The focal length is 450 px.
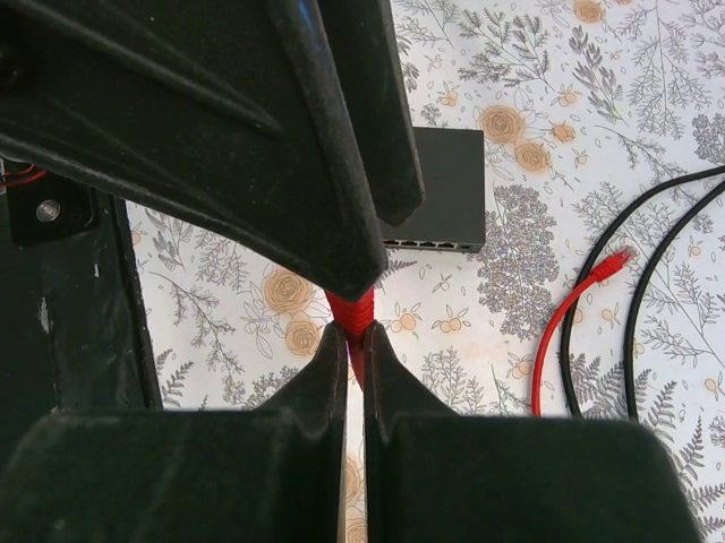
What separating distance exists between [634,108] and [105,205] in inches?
18.76

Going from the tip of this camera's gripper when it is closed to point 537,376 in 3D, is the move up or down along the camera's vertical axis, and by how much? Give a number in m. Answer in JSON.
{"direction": "down", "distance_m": 0.054}

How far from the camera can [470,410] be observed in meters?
0.329

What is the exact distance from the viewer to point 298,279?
1.178 feet

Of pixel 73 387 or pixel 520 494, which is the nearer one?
pixel 520 494

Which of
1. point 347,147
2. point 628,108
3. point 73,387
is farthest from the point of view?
point 628,108

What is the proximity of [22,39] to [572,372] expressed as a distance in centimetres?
35.7

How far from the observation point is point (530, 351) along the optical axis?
340mm

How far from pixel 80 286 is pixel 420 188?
13.71 inches

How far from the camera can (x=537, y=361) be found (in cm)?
33.0

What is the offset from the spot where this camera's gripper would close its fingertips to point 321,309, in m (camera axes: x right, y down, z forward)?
(-0.032, 0.007, 0.202)

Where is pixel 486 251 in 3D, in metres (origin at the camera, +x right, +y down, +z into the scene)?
(0.101, -0.020, 0.362)

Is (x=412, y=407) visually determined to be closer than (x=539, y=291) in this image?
Yes

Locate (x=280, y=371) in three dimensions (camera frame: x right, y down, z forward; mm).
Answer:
(-63, 72, 339)

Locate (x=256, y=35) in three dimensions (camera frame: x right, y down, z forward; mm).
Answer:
(-16, -37, 67)

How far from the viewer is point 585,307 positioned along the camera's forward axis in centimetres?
34.9

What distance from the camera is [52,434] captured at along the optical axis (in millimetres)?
34

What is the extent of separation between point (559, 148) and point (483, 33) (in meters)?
0.139

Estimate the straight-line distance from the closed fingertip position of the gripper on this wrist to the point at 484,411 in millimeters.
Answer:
217

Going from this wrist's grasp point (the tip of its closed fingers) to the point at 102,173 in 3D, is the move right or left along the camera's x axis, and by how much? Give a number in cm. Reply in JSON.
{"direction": "left", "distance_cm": 4.4}

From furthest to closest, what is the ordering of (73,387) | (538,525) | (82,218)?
(82,218) > (73,387) > (538,525)

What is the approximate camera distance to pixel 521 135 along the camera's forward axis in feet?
1.286

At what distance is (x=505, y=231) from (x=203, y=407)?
10.86 inches

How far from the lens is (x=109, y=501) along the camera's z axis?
0.101 ft

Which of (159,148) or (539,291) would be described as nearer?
(159,148)

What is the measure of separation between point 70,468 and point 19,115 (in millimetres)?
69

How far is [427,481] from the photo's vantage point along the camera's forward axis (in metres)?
0.032
